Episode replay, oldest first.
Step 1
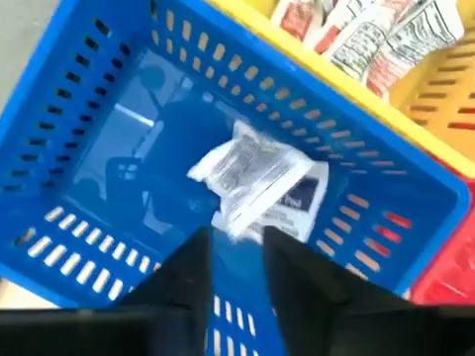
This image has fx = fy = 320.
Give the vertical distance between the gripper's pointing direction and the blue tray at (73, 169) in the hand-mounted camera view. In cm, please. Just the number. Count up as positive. +0.8
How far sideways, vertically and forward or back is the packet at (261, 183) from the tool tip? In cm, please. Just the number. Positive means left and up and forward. [-1.6, +0.5, +4.0]
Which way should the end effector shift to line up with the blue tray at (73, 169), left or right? left
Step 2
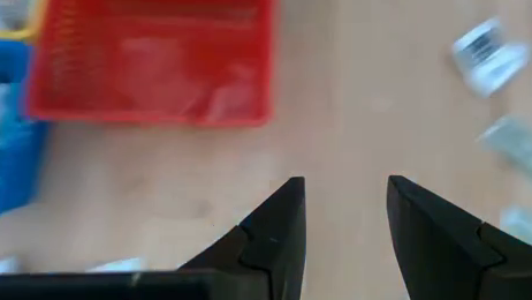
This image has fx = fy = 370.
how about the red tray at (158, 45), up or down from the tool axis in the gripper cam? up
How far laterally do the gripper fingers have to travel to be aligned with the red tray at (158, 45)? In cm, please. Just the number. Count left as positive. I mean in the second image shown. +13.2
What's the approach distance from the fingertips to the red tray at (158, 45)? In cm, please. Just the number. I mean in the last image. 20.5
